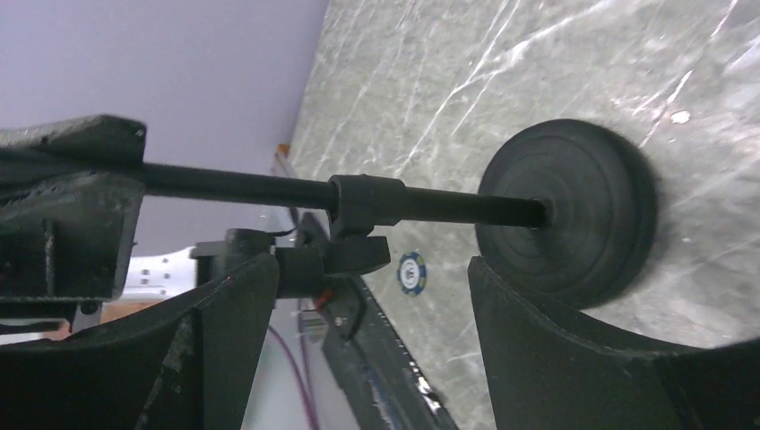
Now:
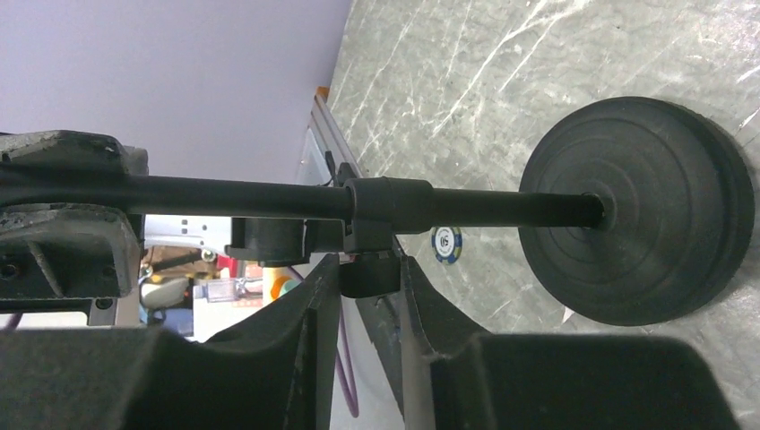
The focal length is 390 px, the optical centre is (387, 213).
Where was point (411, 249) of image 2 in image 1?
[377, 287]
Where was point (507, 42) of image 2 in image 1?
[455, 94]
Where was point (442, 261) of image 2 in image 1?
[408, 293]
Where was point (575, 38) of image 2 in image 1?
[511, 88]
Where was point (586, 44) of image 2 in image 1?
[520, 92]
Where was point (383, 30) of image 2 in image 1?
[343, 90]
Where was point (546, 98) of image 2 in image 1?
[491, 137]
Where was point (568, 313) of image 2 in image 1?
hidden
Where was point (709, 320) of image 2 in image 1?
[641, 305]
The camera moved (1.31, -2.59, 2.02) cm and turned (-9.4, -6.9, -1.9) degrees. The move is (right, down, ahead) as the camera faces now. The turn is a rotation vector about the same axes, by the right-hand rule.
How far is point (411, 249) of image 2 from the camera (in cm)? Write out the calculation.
Same point in image 1: (377, 287)
Lens distortion: small
Corrected for the turn = (377, 287) rotated by (9.4, 6.9, 1.9) degrees = (423, 223)
Disparity in y = 223 - 249 = -26 px
Pixels from centre = 223 - 213 = 10 px
Depth = (focal length · move down - pixels from centre · move ahead) / disparity = (390 · (-2.59) - 10 · 2.02) / (-26) = (-1010.1 - 20.2) / (-26) = -1030.3 / (-26) = 39.6 cm
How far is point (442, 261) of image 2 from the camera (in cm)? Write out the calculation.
Same point in image 1: (408, 293)
Lens distortion: small
Corrected for the turn = (408, 293) rotated by (9.4, 6.9, 1.9) degrees = (453, 230)
Disparity in y = 230 - 261 = -31 px
Pixels from centre = 230 - 213 = 17 px
Depth = (focal length · move down - pixels from centre · move ahead) / disparity = (390 · (-2.59) - 17 · 2.02) / (-31) = (-1010.1 - 34.34) / (-31) = -1044.44 / (-31) = 33.7 cm
